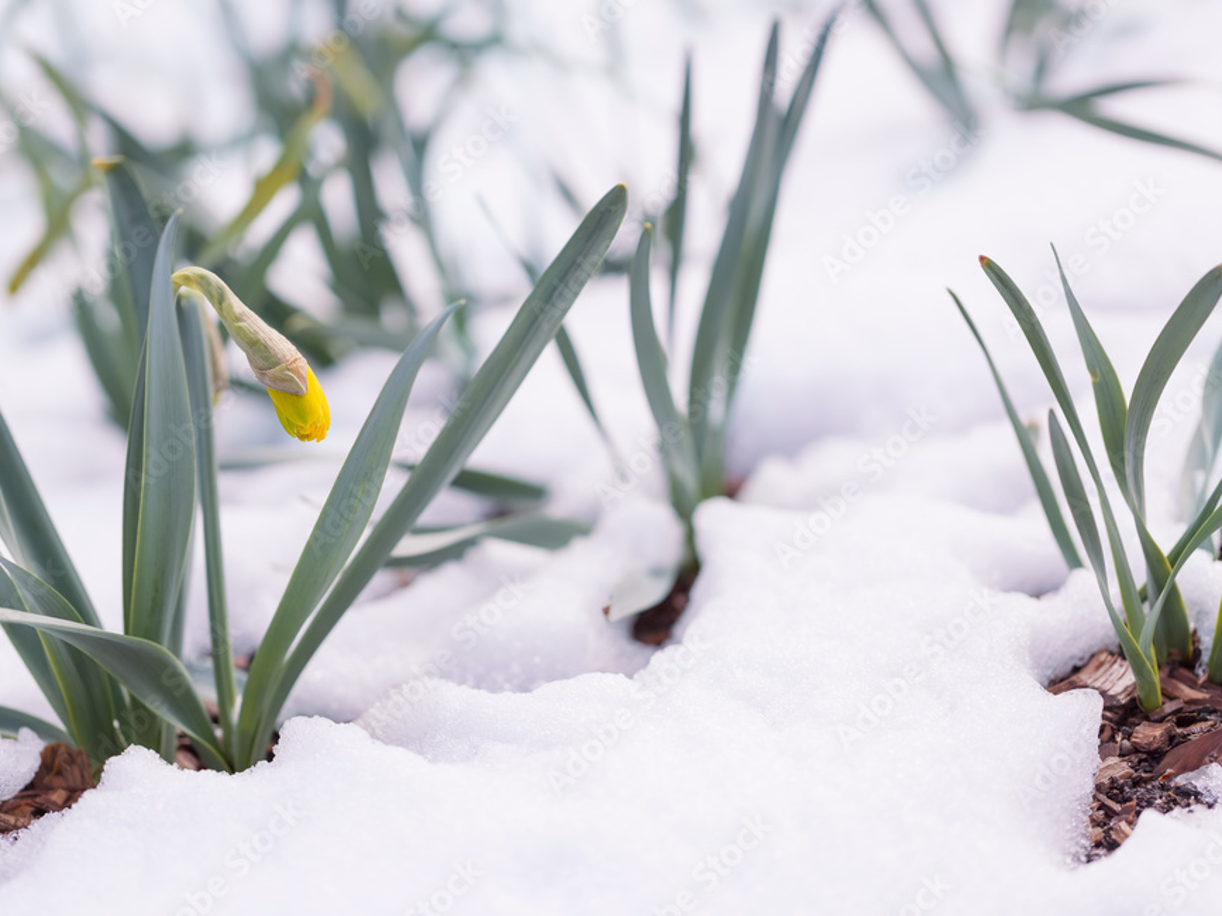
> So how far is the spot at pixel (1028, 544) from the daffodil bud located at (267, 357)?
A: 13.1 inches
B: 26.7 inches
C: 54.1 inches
A
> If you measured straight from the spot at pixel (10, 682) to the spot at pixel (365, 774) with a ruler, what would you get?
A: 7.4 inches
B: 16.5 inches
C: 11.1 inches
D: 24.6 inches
A
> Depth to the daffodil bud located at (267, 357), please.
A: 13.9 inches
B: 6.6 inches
A
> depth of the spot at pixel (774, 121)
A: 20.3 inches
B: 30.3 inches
A
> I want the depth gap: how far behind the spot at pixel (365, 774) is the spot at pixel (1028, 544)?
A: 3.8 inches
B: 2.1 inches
A
